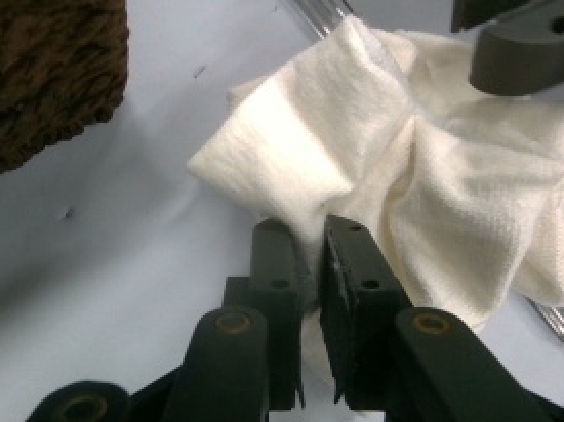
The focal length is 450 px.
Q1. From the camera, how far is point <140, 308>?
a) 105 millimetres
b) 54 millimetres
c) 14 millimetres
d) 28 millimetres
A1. a) 105 millimetres

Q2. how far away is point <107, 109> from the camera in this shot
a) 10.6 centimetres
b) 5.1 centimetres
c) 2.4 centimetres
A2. a) 10.6 centimetres

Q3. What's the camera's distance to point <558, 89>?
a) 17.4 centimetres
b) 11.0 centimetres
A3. a) 17.4 centimetres

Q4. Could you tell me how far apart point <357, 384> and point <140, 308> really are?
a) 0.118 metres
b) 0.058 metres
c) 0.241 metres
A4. b) 0.058 metres

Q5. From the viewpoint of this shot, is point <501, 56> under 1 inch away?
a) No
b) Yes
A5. a) No

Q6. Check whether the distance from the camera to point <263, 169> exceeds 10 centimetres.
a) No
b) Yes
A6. a) No

